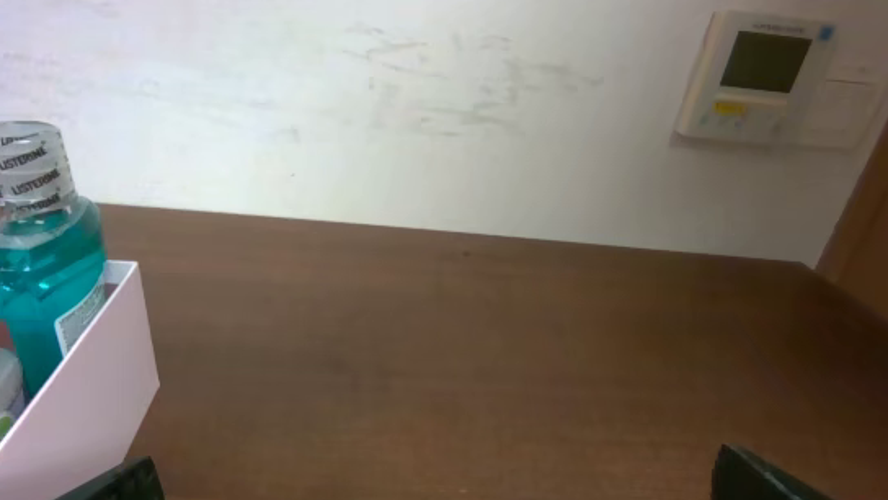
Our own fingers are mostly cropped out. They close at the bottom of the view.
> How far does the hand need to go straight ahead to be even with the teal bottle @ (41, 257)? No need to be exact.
Only counting the approach direction, the teal bottle @ (41, 257) is forward of the fingertip plane by 14 centimetres.
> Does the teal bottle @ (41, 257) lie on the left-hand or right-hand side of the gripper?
Horizontally, the teal bottle @ (41, 257) is offset from the gripper to the left.
